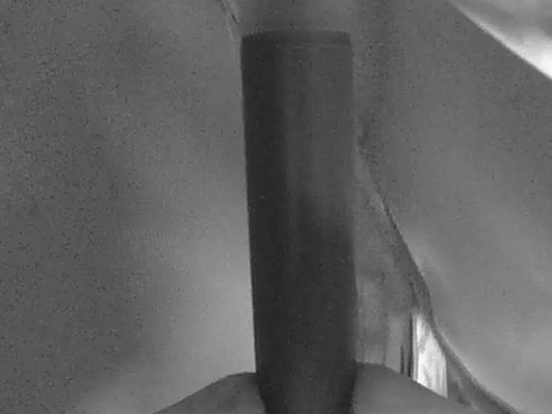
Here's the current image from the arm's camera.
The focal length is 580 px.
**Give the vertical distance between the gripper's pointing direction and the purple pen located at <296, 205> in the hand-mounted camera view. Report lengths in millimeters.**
34 up

